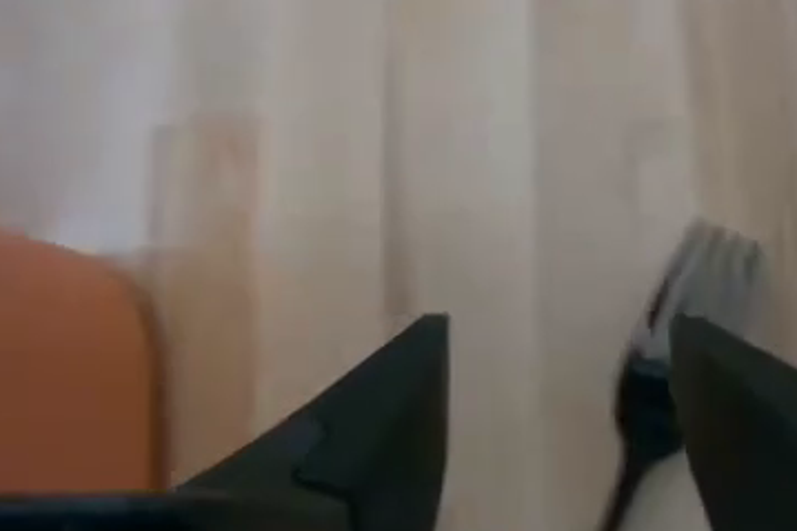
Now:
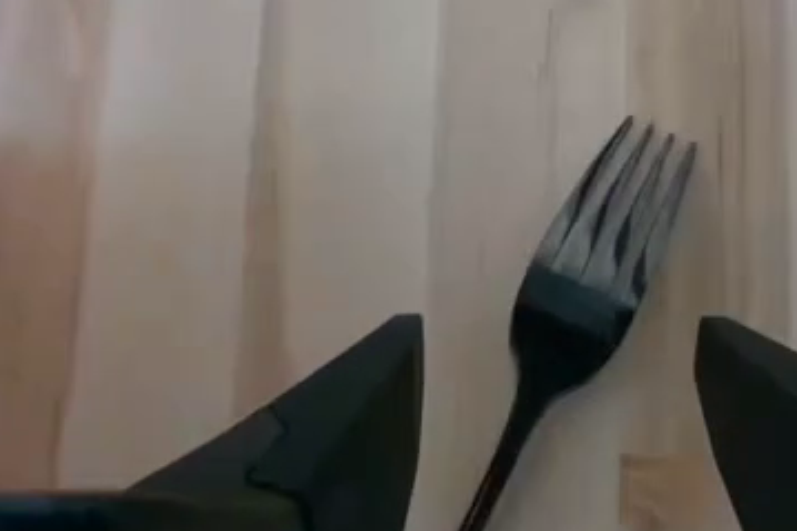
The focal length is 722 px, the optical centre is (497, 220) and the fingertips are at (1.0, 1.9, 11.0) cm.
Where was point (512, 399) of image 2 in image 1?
[618, 468]
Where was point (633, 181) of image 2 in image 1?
[707, 274]
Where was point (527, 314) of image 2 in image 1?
[628, 397]
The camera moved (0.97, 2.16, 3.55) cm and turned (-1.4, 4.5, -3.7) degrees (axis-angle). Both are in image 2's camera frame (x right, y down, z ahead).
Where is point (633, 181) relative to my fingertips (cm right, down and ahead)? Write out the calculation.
Same point in image 1: (707, 274)
Lens distortion: small
Without the rotation = (707, 274) rotated by (1.4, -4.5, 3.7) degrees = (643, 267)
Parallax in y = 267 - 181 = 86 px
Pixels from centre = 267 - 220 = 47 px
Depth = (focal length * move down - pixels from centre * move ahead) / parallax = (722 * 2.16 - 47 * 3.55) / 86 = (1559.52 - 166.85) / 86 = 1392.67 / 86 = 16.2 cm
Right of the camera = (x - centre x) * depth / focal length = (633 - 497) * 16.2 / 722 = 3.1 cm
Down from the camera = (y - centre y) * depth / focal length = (181 - 220) * 16.2 / 722 = -0.9 cm
From the fingertips = (right, down, depth) - fingertips = (3.1, -0.9, 16.2) - (1.0, 1.9, 11.0) = (2.1, -2.8, 5.2) cm
Between the fingers? no
